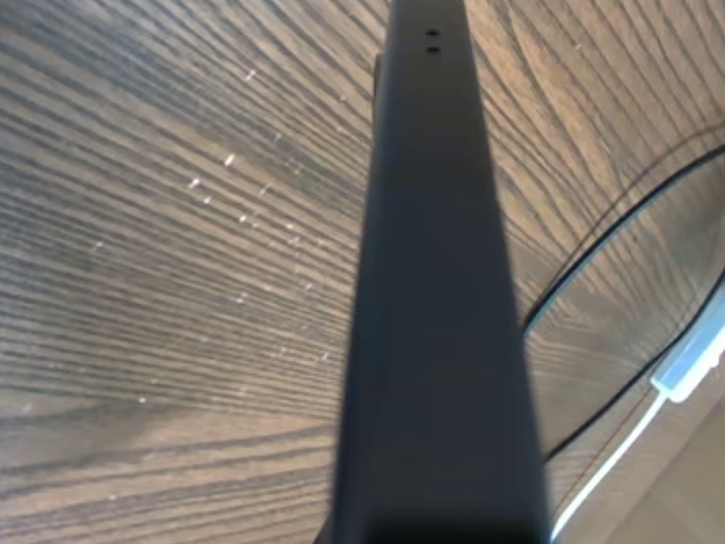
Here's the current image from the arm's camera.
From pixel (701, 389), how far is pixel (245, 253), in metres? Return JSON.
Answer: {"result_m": 0.712}
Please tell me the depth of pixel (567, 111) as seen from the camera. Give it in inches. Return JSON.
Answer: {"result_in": 10.1}
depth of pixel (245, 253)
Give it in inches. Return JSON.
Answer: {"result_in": 7.8}
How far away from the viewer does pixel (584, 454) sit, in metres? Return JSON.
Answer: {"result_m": 0.566}
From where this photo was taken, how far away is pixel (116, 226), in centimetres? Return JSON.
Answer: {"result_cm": 16.8}
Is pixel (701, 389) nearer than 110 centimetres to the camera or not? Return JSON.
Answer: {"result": true}
